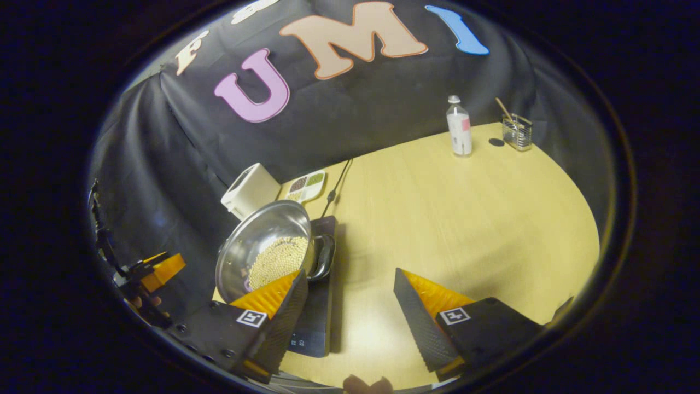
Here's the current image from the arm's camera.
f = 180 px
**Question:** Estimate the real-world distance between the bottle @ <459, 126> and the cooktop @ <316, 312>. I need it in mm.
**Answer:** Approximately 542mm.

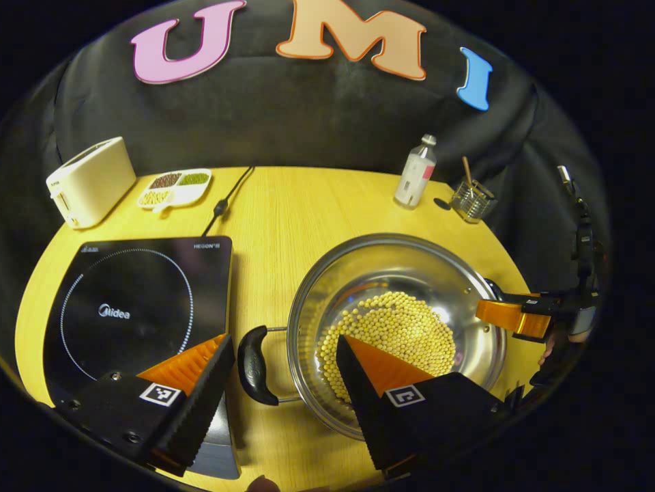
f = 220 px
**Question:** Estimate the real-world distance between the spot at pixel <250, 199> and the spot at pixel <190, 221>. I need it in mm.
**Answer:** Approximately 120mm.

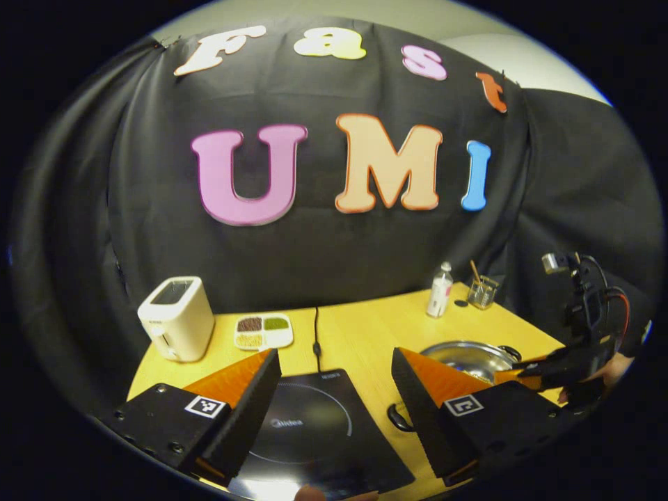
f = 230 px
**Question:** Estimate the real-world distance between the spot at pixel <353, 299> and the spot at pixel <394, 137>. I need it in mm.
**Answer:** Approximately 576mm.

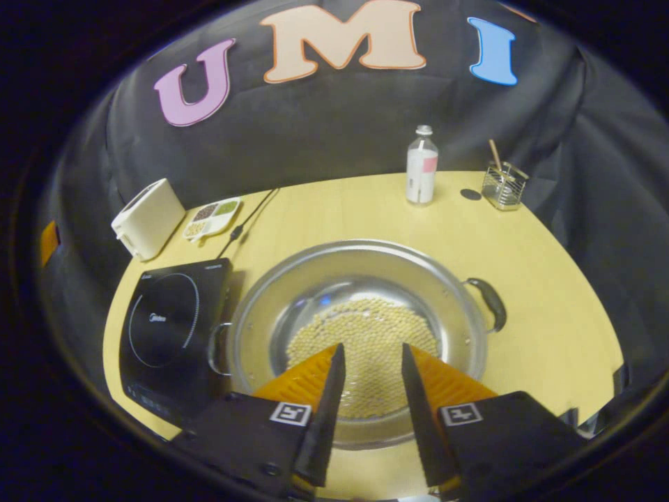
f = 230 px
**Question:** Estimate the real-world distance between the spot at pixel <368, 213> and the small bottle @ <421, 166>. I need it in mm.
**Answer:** Approximately 157mm.

